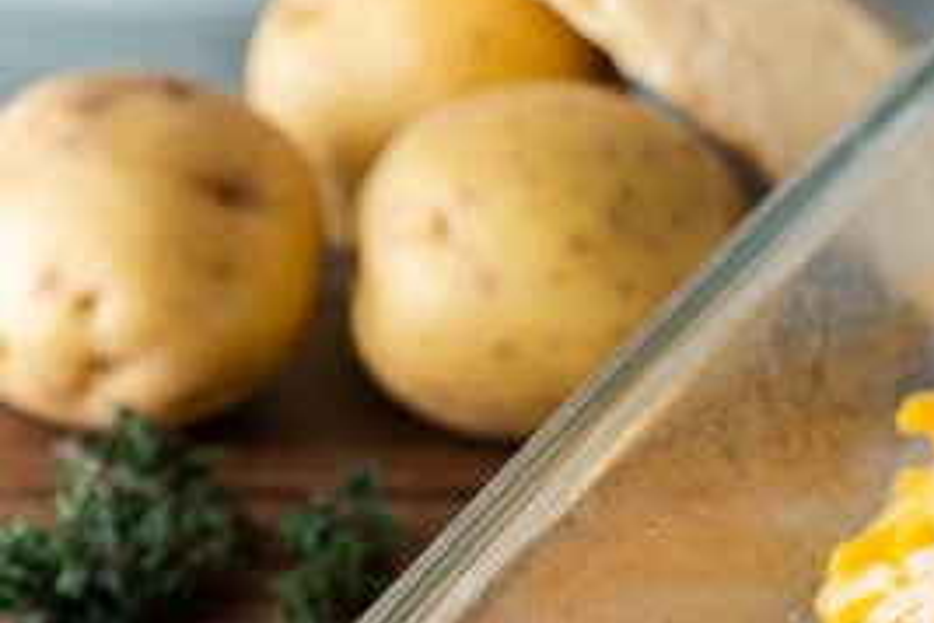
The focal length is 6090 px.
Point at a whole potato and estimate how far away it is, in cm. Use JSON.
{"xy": [526, 246], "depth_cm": 97.2}
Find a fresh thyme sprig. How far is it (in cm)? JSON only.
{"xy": [334, 561], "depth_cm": 94.4}
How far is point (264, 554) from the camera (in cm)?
96.6
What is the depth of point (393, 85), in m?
1.024
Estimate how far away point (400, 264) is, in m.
0.979
